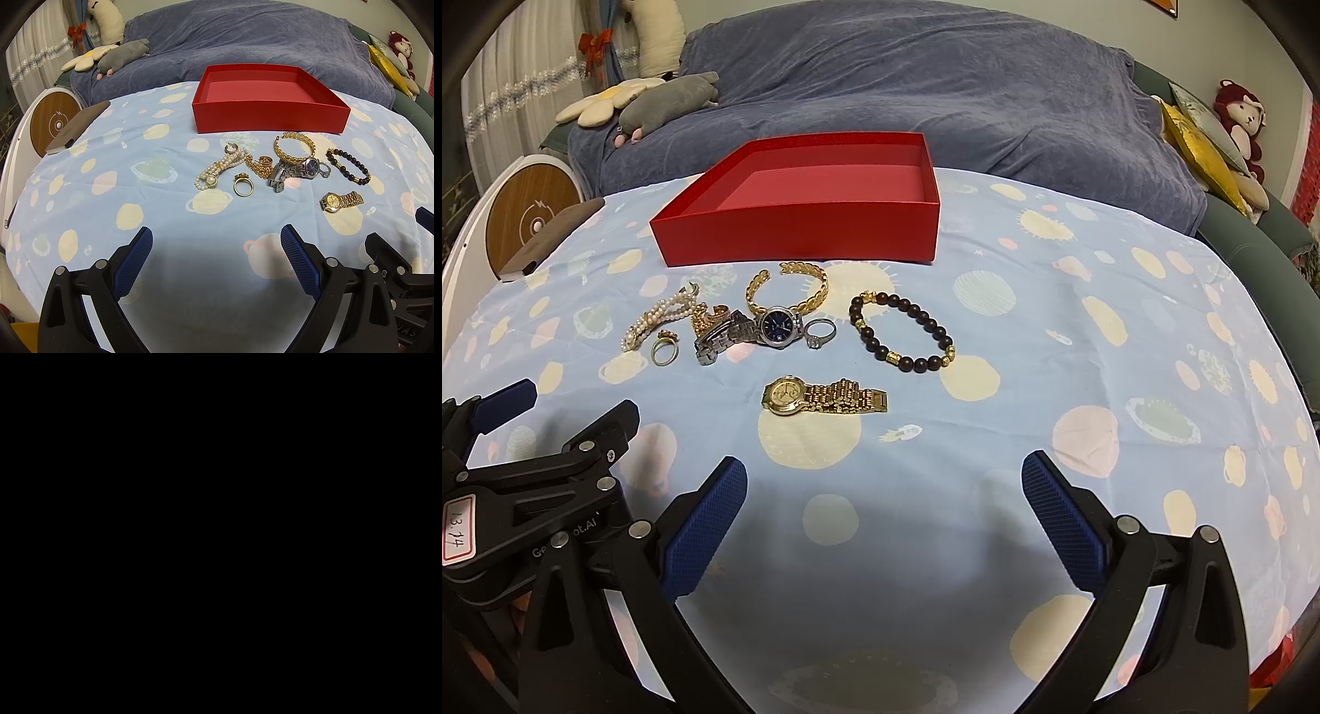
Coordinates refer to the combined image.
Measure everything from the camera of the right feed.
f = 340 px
Between the gold watch at [823, 397] and the blue dial at [777, 327], the nearer to the camera turns out to be the gold watch.
Measured in 3D, the distance from the gold watch at [823, 397] to the spot at [957, 511] is 85 mm.
Measured from the camera, the closer of the empty red box at [799, 230] and the spot at [1150, 465] is the spot at [1150, 465].
The camera is separated from the spot at [957, 511] by 136 mm.
Taking depth into account, the blue dial at [777, 327] and the empty red box at [799, 230] are 84 mm apart.
In this image, the depth of the spot at [787, 167] is roughly 402 mm.
Depth-wise, the spot at [930, 289] exceeds the spot at [1116, 396] by 59 mm.
